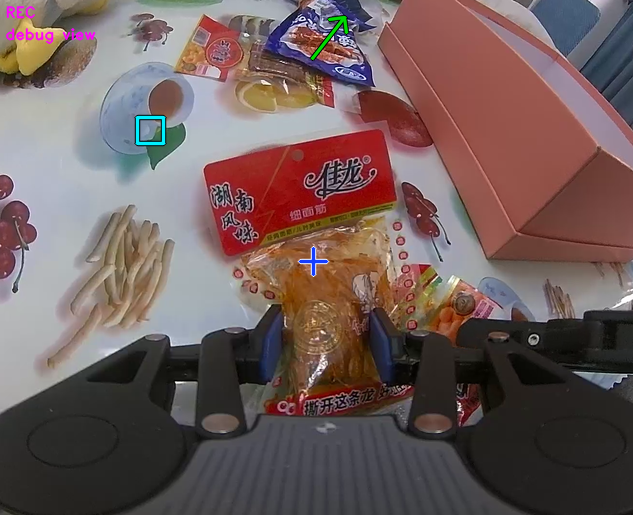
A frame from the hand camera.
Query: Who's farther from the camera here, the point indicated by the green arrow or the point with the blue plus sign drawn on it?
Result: the point indicated by the green arrow
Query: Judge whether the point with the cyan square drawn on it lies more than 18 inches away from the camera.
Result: no
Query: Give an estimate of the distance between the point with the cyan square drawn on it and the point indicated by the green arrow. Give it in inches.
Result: 11.9 inches
